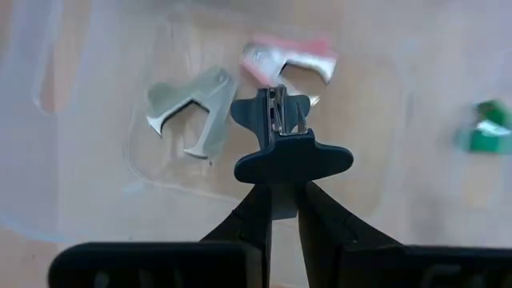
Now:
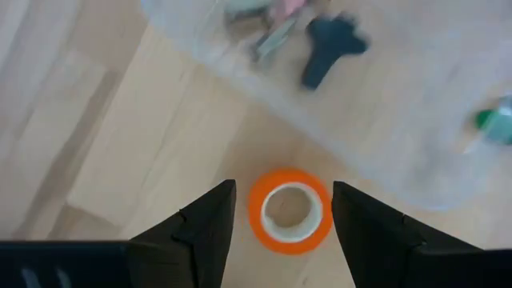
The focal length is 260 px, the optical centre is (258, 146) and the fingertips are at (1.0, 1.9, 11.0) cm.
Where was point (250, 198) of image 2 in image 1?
out of view
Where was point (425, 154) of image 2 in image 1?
[431, 211]
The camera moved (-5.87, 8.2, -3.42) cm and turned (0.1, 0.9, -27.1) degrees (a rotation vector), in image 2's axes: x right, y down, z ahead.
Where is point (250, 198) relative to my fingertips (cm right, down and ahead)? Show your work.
In image 1: out of view, so can't triangulate
Depth by eye ≈ 18.8 cm
Right of the camera = (x − centre x) × depth / focal length = (250 − 258) × 18.8 / 260 = -0.6 cm
Down from the camera = (y − centre y) × depth / focal length = (198 − 146) × 18.8 / 260 = 3.8 cm
Offset = (right, down, depth) − fingertips = (-0.6, 3.8, 18.8) − (1.0, 1.9, 11.0) = (-1.6, 1.9, 7.8) cm
Between the fingers? no
